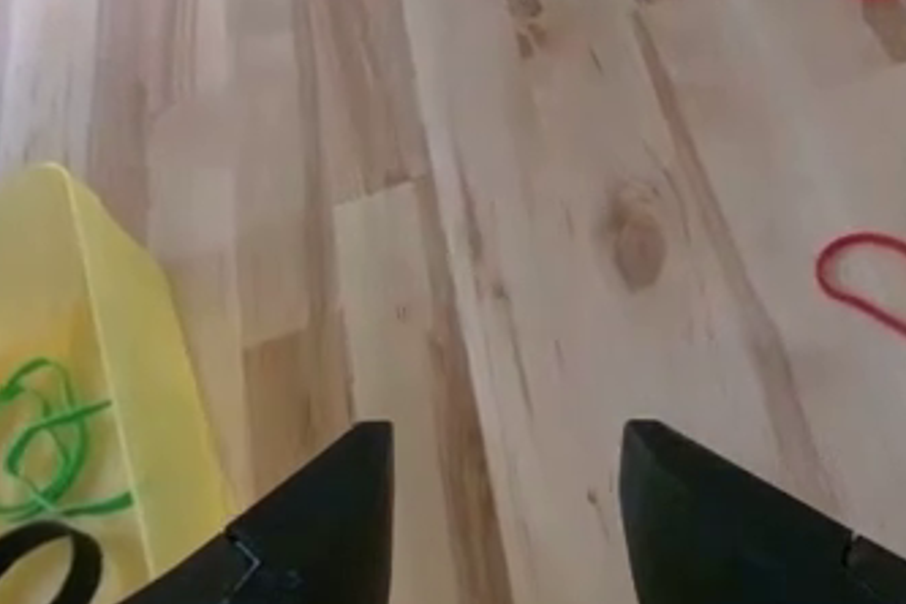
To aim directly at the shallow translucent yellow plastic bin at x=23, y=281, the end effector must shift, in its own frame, down.
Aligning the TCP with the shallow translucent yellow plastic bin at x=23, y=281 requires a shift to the left.
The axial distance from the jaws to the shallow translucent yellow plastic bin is 24.7 cm.
